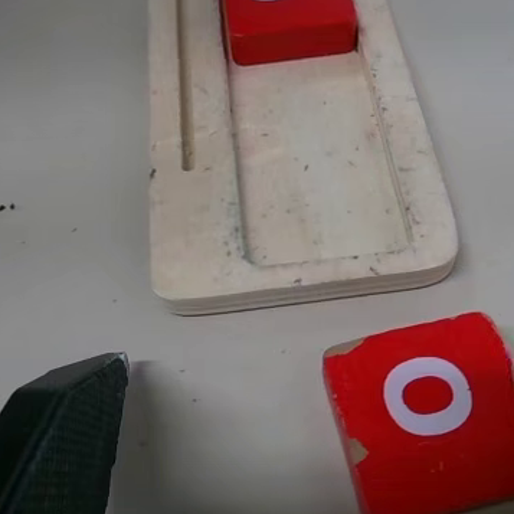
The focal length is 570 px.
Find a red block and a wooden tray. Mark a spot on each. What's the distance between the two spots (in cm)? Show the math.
Red block: pixel (442, 438), depth ≈ 8.9 cm
Wooden tray: pixel (298, 190), depth ≈ 12.2 cm
Offset across the image ≈ 5.1 cm
Depth offset = 12.2 - 8.9 = 3.3 cm
Straight-line distance = sqrt(offset across the image^2 + depth offset^2) = sqrt(5.1^2 + 3.3^2) = 6.1 cm
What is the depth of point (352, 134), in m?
0.129
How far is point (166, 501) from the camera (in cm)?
9.6
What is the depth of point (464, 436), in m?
0.089
